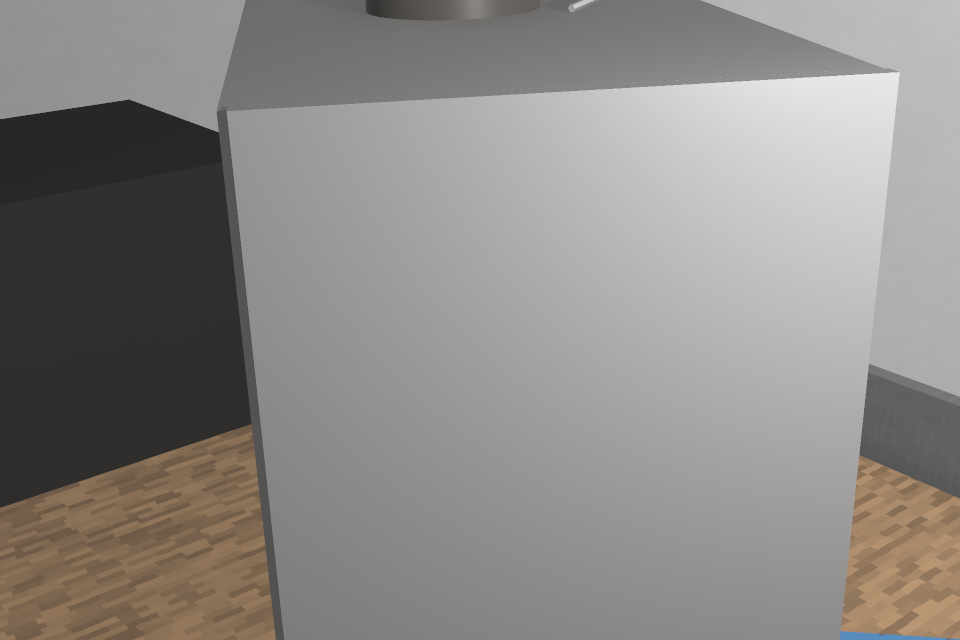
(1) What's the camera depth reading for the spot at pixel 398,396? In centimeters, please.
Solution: 43
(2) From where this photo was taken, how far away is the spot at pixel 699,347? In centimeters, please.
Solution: 44
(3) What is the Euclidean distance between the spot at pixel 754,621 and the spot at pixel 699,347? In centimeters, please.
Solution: 13
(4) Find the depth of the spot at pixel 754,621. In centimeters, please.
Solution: 49
